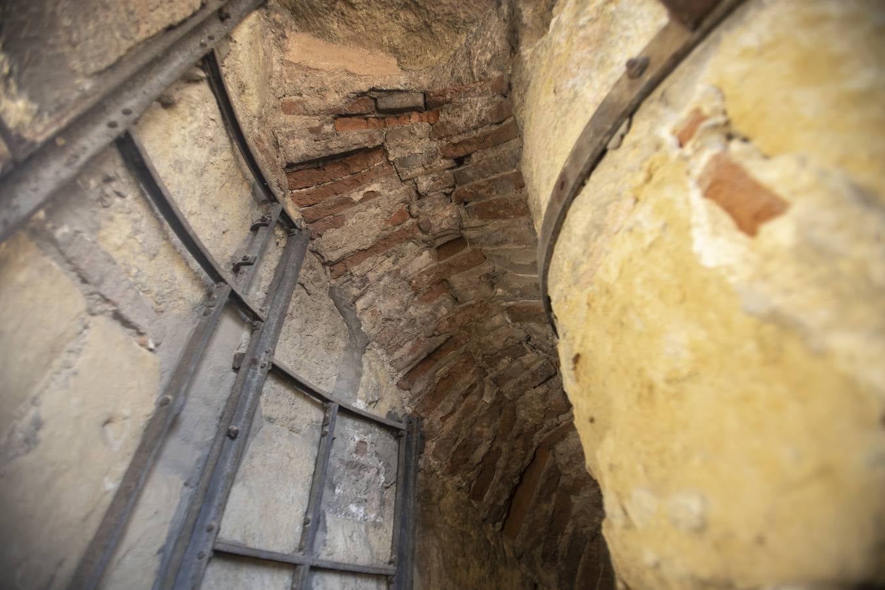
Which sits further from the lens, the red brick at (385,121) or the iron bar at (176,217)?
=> the red brick
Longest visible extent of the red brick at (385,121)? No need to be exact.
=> ~0.3 m
